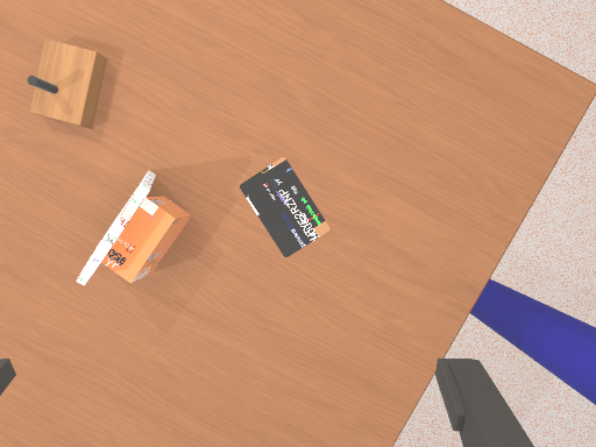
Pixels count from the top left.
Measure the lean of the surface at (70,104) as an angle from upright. 90 deg
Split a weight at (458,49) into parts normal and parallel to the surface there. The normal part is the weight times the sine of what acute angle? 90 deg
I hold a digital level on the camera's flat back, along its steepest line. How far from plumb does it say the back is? 86 deg
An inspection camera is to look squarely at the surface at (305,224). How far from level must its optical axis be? 90 deg
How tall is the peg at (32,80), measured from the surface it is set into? 33 millimeters
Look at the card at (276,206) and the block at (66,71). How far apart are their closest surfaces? 157 millimeters
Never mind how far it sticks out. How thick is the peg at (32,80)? 8 millimeters
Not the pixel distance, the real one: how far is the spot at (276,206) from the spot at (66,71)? 232 millimeters
